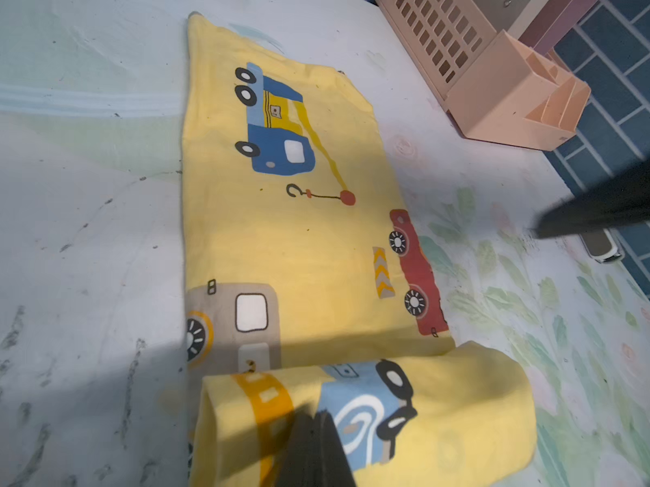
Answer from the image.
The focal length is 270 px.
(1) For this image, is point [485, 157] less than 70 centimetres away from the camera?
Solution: Yes
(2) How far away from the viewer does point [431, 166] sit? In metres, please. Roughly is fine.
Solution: 0.32
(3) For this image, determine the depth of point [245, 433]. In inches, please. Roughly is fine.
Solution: 3
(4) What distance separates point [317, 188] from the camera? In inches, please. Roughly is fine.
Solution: 8
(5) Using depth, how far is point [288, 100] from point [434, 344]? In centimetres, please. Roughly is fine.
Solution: 22
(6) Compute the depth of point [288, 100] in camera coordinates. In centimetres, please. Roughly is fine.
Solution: 24
